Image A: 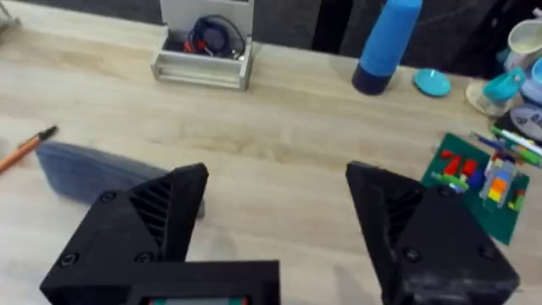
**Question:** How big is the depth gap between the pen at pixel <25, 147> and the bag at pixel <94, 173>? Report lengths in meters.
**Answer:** About 0.094 m

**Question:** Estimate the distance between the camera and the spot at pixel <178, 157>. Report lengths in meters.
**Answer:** About 0.532 m

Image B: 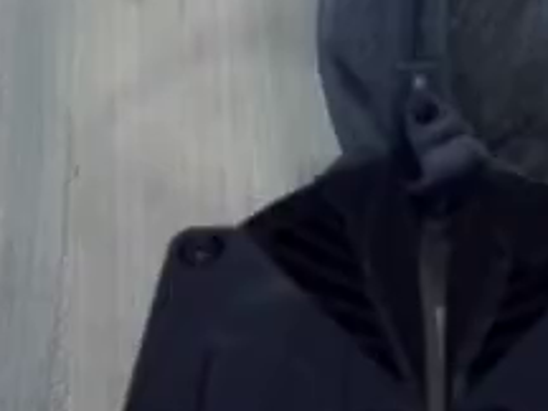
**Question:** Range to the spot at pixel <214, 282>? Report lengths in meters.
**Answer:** About 0.142 m

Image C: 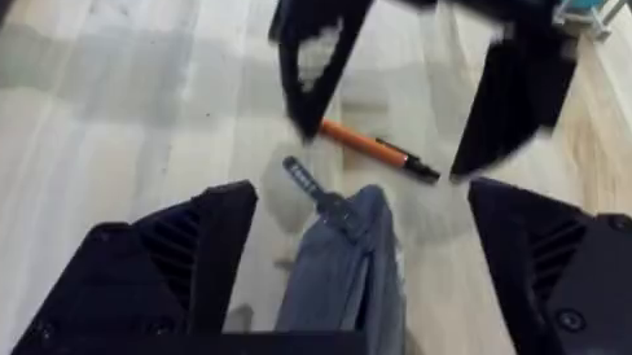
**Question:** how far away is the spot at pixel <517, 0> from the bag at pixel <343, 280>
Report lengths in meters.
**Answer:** About 0.172 m

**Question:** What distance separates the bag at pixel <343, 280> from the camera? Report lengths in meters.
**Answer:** About 0.258 m

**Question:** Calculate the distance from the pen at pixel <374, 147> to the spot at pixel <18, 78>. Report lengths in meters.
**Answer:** About 0.288 m

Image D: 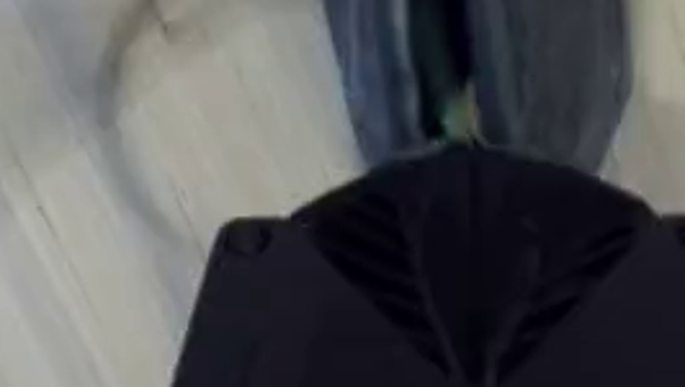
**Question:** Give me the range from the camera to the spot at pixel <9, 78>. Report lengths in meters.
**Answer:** About 0.308 m

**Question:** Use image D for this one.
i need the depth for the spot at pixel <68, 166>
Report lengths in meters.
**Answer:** About 0.317 m

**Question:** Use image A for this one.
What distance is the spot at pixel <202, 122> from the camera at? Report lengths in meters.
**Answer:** About 0.577 m

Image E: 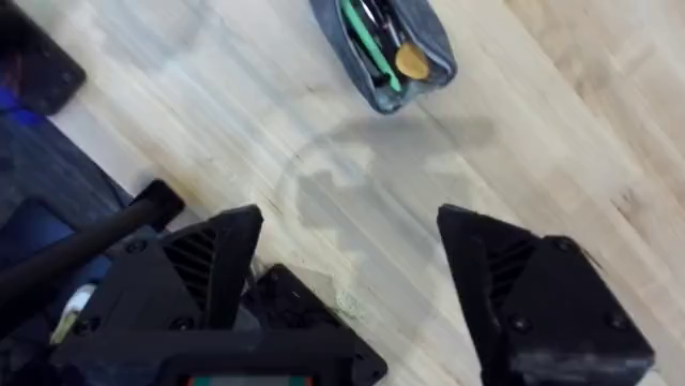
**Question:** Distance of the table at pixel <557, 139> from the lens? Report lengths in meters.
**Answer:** About 0.440 m

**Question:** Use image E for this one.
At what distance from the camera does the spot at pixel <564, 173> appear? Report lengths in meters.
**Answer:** About 0.449 m

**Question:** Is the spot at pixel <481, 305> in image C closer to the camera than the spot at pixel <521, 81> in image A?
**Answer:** Yes

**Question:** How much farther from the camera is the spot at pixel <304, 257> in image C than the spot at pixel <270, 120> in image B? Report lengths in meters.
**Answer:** 0.058 m

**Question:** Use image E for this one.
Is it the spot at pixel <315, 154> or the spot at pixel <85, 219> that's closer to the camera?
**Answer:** The spot at pixel <315, 154>

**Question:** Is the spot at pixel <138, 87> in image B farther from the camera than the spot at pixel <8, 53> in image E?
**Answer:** No

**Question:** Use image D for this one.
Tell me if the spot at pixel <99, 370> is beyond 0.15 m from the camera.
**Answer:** Yes

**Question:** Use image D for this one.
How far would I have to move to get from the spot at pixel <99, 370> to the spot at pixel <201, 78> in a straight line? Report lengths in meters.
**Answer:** About 0.113 m

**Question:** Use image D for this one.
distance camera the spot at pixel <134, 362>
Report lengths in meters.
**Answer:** About 0.343 m

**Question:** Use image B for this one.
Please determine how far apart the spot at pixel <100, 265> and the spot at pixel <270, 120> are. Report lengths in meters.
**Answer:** About 0.057 m

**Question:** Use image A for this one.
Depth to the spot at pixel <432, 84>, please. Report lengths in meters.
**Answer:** About 0.681 m

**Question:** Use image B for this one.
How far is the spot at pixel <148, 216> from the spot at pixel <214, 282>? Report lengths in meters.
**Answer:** About 0.115 m

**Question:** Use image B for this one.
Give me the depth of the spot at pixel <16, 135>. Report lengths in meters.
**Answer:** About 0.266 m

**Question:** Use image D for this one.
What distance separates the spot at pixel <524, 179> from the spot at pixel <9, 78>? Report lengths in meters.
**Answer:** About 0.200 m

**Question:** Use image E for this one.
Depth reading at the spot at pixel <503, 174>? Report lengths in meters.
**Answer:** About 0.450 m

